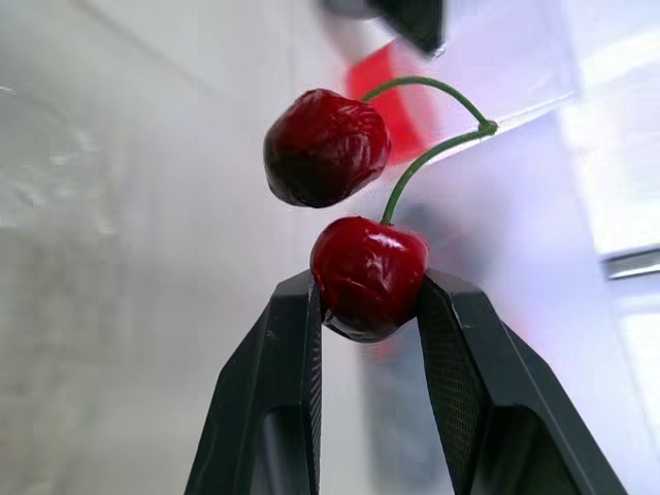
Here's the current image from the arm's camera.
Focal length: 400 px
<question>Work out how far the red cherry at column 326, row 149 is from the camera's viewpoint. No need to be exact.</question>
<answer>approximately 9cm</answer>
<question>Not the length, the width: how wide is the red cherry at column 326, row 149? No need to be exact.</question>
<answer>approximately 3cm</answer>
